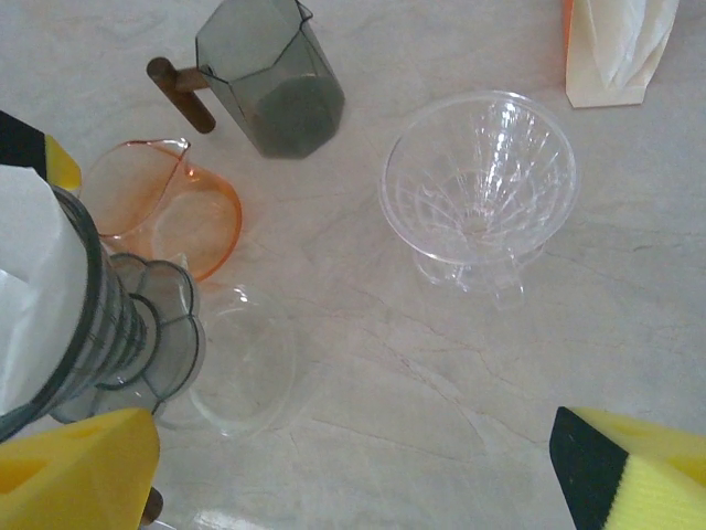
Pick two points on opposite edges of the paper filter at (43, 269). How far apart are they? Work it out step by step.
Real span ≈ 7.0 cm
Endpoints: (43, 180), (43, 384)
Apparent span = 384 − 180 = 204 px
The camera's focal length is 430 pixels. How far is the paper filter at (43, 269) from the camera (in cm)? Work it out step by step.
Distance = focal length × real span / apparent span = 430 × 7.0 / 204 = 14.8 cm
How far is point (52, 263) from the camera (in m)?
0.140
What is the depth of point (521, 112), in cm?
24.3
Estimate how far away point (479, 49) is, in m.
0.359
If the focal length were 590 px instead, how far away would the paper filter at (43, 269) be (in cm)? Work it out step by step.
Distance = focal length × real span / apparent span = 590 × 7.0 / 204 = 20.2 cm
